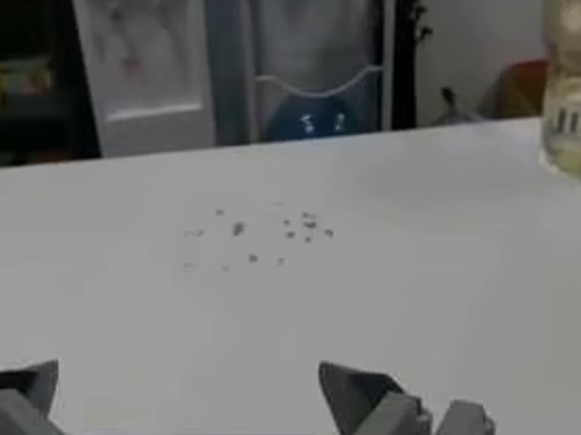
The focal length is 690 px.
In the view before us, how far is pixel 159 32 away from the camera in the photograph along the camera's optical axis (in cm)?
158.2

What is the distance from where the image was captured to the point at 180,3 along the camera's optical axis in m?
1.546

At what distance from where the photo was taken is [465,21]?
6.651ft

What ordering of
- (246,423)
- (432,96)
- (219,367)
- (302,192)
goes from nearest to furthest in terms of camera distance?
1. (246,423)
2. (219,367)
3. (302,192)
4. (432,96)

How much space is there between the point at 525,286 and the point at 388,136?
0.238 meters

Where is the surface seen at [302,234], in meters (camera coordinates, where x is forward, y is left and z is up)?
(0.538, -0.007, -0.013)

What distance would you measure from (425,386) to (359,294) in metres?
0.089

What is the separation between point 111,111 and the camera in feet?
5.419

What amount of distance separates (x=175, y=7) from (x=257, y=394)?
4.312 feet

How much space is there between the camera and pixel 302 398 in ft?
1.292

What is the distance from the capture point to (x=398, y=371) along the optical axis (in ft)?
1.352

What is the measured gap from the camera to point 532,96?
79.43 inches

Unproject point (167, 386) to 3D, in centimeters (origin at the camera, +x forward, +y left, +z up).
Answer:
(40.1, 7.4, -10.0)

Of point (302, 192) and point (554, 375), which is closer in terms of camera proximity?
point (554, 375)

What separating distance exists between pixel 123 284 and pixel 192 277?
50mm

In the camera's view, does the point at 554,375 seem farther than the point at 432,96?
No

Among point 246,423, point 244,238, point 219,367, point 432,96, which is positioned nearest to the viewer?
point 246,423

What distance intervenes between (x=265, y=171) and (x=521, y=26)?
164.3cm

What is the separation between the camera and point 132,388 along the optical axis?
399 millimetres

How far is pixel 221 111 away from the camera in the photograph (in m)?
2.059

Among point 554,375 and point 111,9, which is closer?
point 554,375

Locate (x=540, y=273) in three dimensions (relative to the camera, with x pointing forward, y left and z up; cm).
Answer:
(48.6, -15.9, -3.7)

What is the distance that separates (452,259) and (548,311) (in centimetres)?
7.2
